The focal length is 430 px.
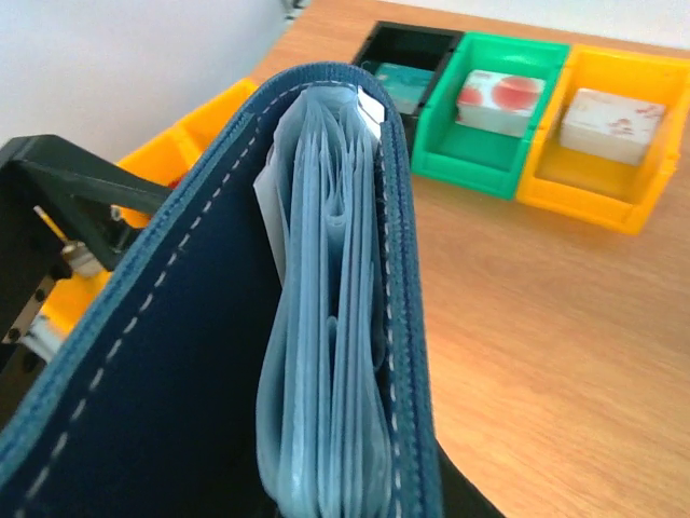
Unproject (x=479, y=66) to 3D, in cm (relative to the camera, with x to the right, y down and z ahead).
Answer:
(17.0, -23.5, 52.3)

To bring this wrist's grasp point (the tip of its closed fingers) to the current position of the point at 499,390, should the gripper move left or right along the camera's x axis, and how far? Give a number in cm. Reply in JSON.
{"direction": "right", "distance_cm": 14.8}

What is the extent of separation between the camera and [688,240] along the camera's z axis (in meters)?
0.415

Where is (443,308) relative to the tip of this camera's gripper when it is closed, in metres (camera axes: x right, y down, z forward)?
(0.106, 0.021, 0.351)

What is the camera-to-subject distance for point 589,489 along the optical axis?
34.8 cm

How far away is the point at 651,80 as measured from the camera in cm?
43.7

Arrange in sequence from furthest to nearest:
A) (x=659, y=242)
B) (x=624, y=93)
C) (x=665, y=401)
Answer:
1. (x=624, y=93)
2. (x=659, y=242)
3. (x=665, y=401)

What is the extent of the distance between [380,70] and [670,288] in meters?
0.425

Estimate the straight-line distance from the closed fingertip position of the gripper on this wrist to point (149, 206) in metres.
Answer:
0.114

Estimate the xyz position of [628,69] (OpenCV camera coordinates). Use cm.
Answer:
(30.2, -19.6, 44.2)

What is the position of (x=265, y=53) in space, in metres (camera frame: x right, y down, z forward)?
(-0.144, -0.382, 0.796)

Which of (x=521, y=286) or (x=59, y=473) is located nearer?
(x=59, y=473)

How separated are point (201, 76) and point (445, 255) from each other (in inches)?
20.33

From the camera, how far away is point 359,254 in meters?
0.081

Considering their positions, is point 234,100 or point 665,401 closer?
point 665,401

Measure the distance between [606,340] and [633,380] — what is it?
0.039m

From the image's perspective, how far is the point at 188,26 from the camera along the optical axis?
64.9 centimetres

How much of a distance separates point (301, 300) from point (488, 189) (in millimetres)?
424

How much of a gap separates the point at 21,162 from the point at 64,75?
486 mm

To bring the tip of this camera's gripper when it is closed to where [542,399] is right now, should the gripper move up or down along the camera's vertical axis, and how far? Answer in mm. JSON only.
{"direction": "down", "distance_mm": 98}

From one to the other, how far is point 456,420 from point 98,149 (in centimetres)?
59.3

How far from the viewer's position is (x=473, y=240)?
1.548ft

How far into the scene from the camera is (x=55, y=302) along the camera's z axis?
499mm

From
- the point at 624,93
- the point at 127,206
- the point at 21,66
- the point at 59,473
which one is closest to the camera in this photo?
the point at 59,473

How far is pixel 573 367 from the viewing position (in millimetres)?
391

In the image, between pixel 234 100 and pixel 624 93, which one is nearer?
pixel 624 93

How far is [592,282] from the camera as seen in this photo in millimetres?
420
